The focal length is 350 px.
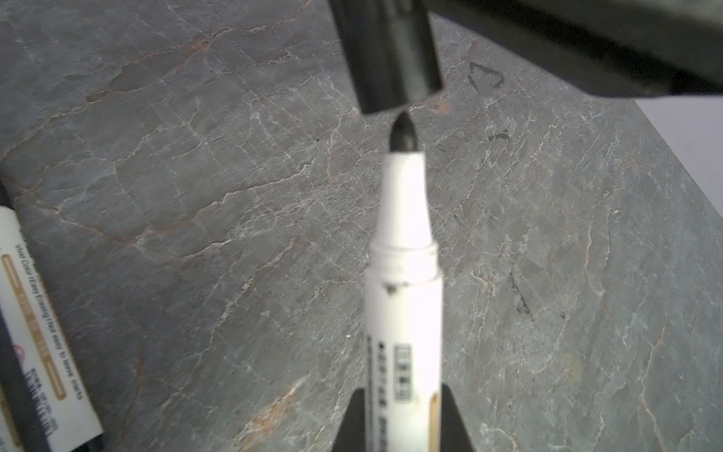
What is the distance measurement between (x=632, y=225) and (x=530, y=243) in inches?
5.66

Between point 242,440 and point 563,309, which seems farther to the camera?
point 563,309

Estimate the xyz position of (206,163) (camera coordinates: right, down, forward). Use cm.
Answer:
(-8.7, -3.3, 20.8)

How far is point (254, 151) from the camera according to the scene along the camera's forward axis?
0.220 m

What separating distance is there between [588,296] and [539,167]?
110mm

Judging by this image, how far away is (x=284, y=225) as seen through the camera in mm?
211

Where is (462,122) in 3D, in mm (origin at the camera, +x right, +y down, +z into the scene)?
(87, -83, 292)

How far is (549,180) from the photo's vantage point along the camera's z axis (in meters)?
0.306

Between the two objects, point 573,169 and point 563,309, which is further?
point 573,169

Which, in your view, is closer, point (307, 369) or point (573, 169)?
point (307, 369)

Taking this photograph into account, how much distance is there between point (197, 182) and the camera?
0.667 feet

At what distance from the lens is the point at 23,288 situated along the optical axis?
15.4 centimetres

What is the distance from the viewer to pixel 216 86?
0.227 m

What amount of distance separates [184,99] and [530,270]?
0.849 ft

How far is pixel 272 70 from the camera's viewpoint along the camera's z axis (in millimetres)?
244

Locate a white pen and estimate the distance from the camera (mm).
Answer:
[404, 280], 56 mm

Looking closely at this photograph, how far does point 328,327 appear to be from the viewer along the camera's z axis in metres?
0.200

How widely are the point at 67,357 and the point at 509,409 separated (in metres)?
0.225
